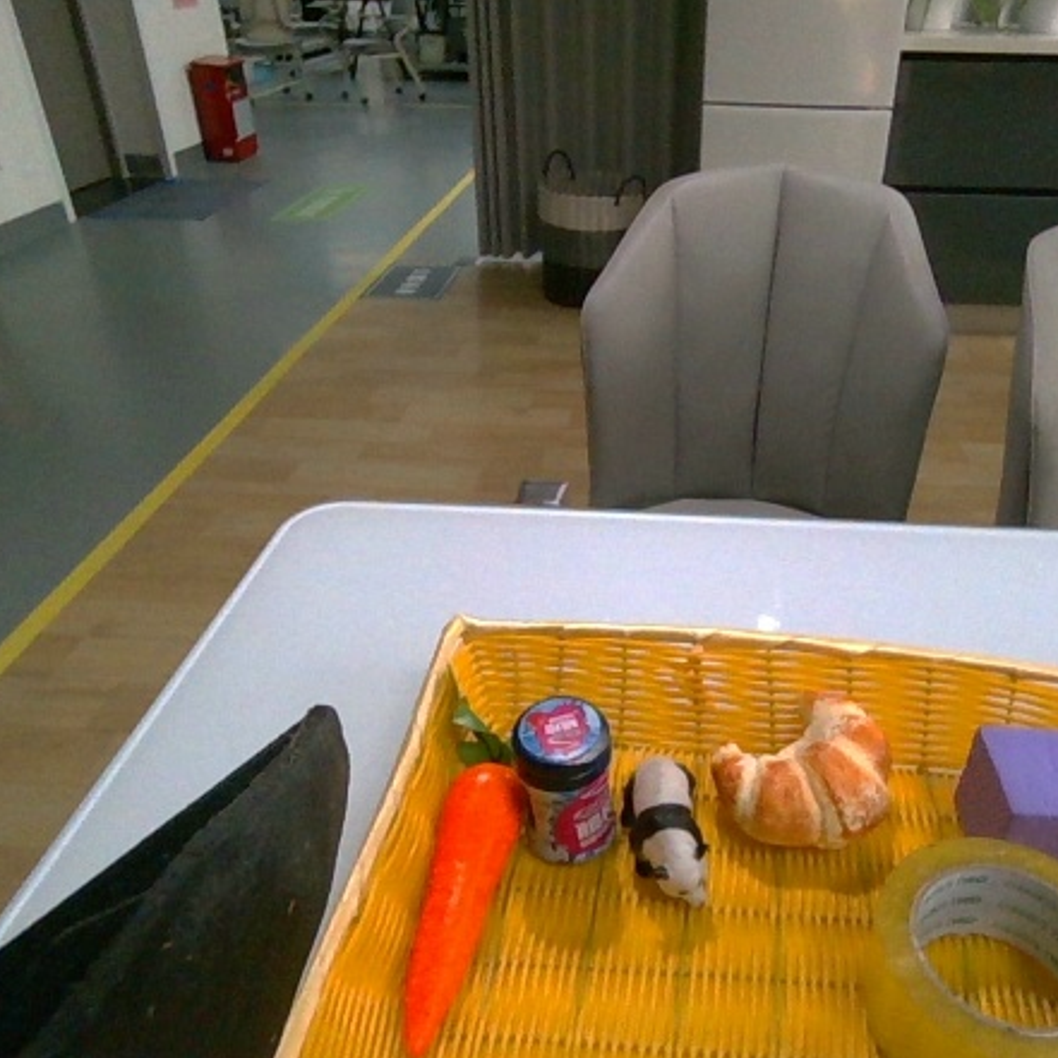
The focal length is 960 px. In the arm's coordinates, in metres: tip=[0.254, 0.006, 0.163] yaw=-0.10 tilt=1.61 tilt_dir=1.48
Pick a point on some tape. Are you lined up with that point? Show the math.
Tape: at (996, 1056)
Where the gripper would land if lowered straight down: below the picture
Error right in the picture: about 0.138 m
Error up in the picture: about 0.150 m
Picture right, in the arm's axes = (cos(yaw), sin(yaw)) = (cos(-0.10), sin(-0.10)) = (0.995, -0.100)
Picture up, in the arm's axes = (-sin(yaw), cos(yaw)) = (0.100, 0.995)
Move = error right * picture right + error up * picture up = 0.138 * (0.995, -0.100) + 0.150 * (0.100, 0.995) = (0.152, 0.135) m
Goal = tip + move = (0.254, 0.006) + (0.152, 0.135) = (0.406, 0.141) m
Distance to move = sqrt(0.152^2 + 0.135^2) = 0.203 m
Lined up (within 0.02 m)? 0.203 >= 0.02, so no
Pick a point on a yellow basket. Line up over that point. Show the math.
Yellow basket: at (711, 989)
Where the gripper would land if lowered straight down: below the picture
Error right in the picture: about 0.036 m
Error up in the picture: about 0.212 m
Picture right, in the arm's axes = (cos(yaw), sin(yaw)) = (cos(-0.10), sin(-0.10)) = (0.995, -0.100)
Picture up, in the arm's axes = (-sin(yaw), cos(yaw)) = (0.100, 0.995)
Move = error right * picture right + error up * picture up = 0.036 * (0.995, -0.100) + 0.212 * (0.100, 0.995) = (0.057, 0.207) m
Goal = tip + move = (0.254, 0.006) + (0.057, 0.207) = (0.311, 0.213) m
Distance to move = sqrt(0.057^2 + 0.207^2) = 0.215 m
Already lined up (within 0.02 m)? 0.215 >= 0.02, so no
